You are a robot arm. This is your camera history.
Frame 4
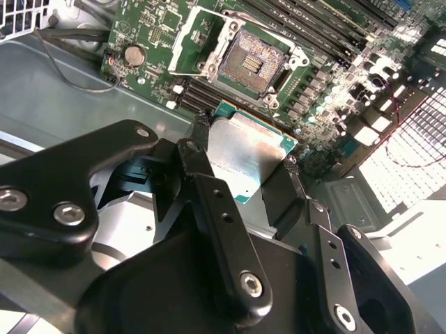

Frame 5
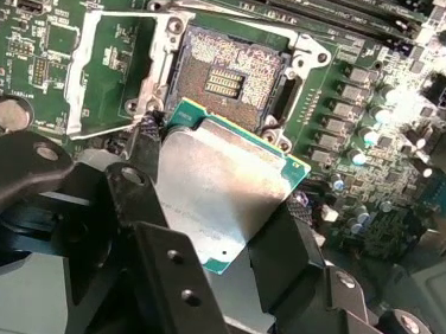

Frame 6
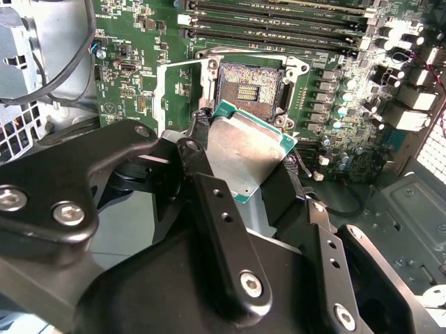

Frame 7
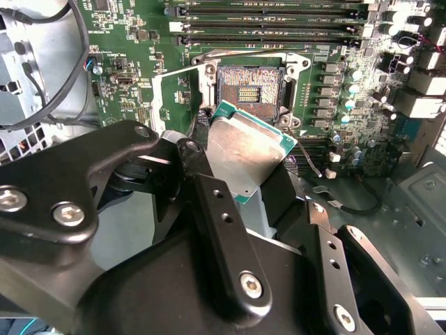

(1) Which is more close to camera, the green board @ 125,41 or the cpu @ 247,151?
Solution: the cpu
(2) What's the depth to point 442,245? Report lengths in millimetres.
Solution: 199 mm
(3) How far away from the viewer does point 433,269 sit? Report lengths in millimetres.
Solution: 198 mm
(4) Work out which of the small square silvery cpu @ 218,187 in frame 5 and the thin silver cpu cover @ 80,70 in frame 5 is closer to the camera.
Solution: the small square silvery cpu
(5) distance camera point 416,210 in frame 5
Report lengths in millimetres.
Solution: 319 mm
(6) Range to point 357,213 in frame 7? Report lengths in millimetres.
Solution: 254 mm
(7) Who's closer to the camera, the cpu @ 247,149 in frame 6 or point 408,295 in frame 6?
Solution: point 408,295 in frame 6
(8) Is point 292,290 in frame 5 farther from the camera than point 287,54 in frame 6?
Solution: no
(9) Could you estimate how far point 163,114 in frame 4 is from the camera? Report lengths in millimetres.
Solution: 314 mm
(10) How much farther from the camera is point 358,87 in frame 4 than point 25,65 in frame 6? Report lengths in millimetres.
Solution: 130 mm
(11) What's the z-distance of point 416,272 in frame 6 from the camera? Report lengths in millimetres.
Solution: 201 mm
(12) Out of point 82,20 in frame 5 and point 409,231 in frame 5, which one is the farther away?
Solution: point 409,231 in frame 5
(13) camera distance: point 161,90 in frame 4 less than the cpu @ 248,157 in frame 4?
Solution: no
